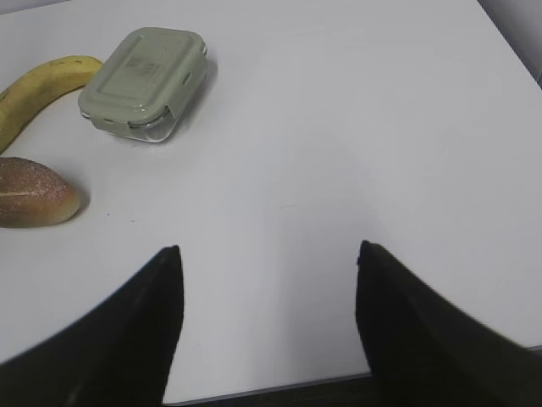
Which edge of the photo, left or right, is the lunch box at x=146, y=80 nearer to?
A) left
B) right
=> A
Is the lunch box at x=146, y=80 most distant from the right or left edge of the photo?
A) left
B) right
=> B
